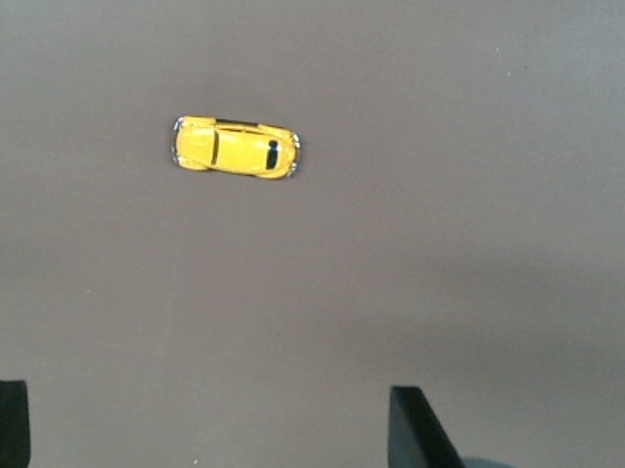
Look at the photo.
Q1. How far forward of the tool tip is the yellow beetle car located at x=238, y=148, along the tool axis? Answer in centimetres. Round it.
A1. 37

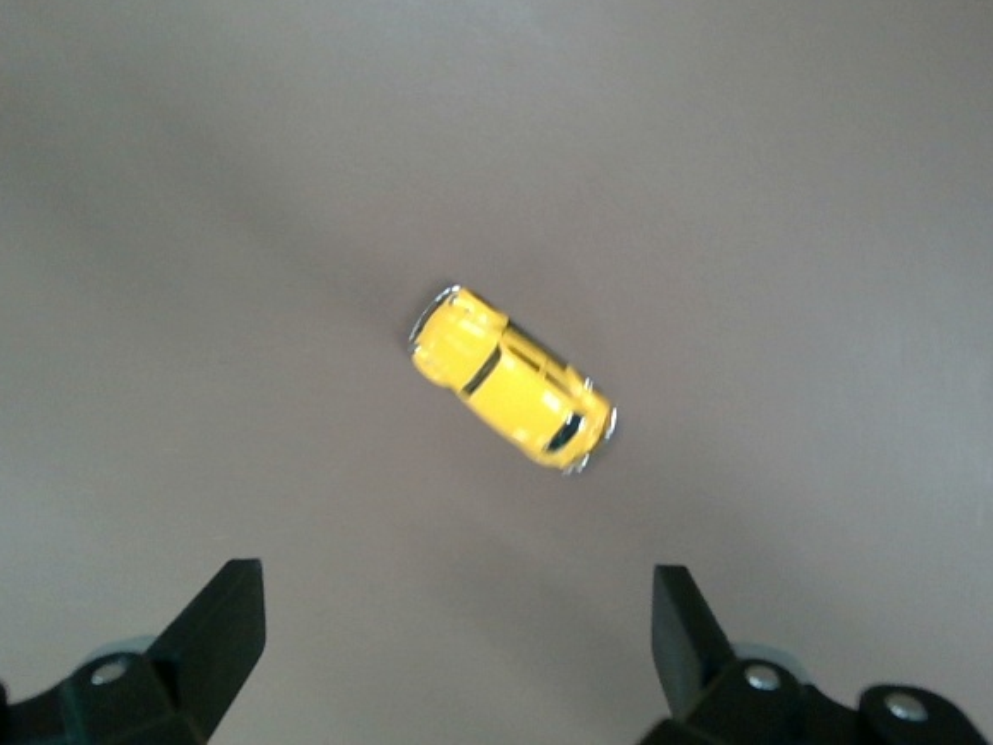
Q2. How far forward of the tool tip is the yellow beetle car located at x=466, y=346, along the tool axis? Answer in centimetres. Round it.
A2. 16

